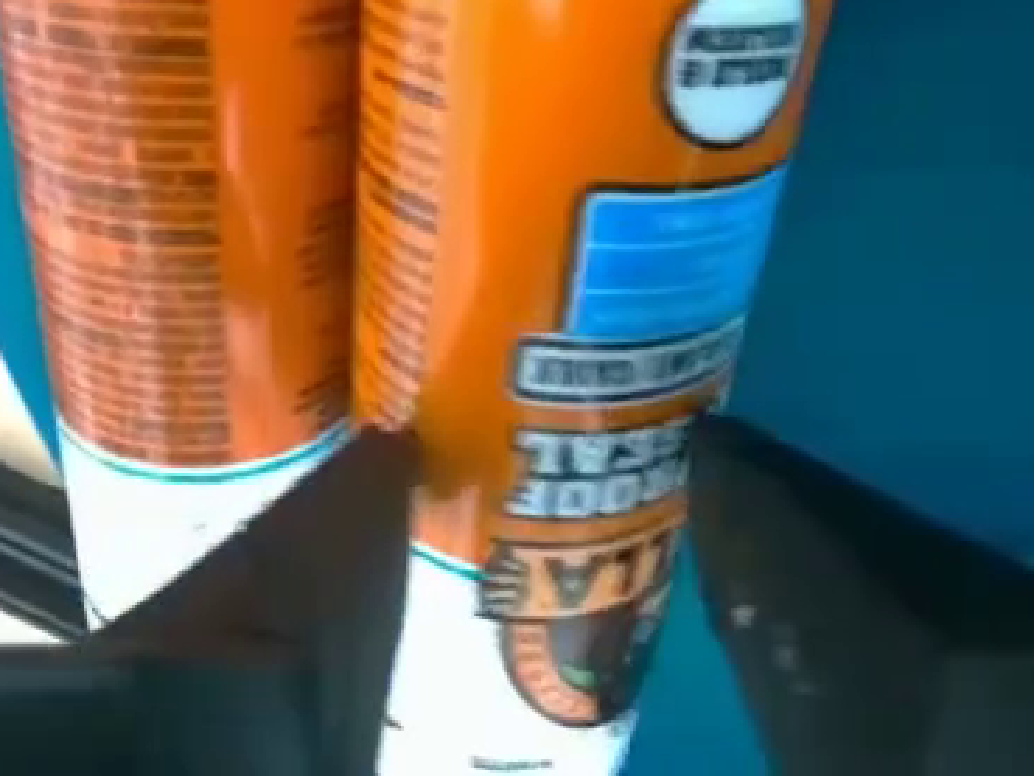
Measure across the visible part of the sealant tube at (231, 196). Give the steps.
Actual size ~ 3.8 cm
Edge pixels: (21, 196), (351, 196)
Apparent size = 351 - 21 = 330 px
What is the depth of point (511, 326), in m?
0.09
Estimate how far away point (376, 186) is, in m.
0.10
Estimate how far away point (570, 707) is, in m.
0.11
